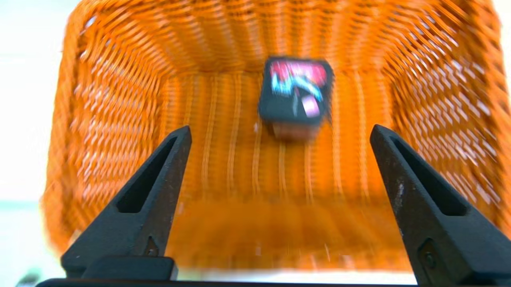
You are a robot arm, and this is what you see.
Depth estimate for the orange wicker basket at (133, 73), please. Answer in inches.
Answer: 9.5 inches
